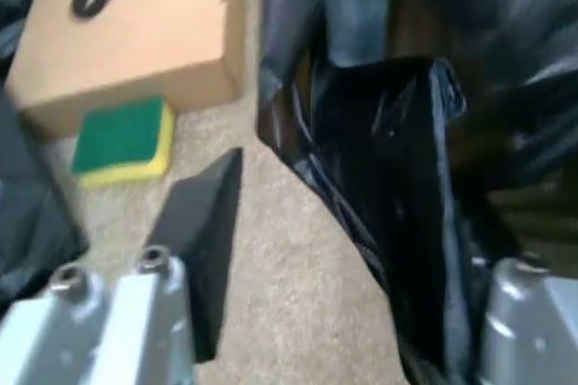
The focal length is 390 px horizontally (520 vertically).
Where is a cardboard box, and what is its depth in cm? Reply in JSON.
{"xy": [167, 35], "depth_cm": 45.0}
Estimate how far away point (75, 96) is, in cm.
45.6
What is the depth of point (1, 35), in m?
0.538
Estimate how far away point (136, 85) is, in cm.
44.3
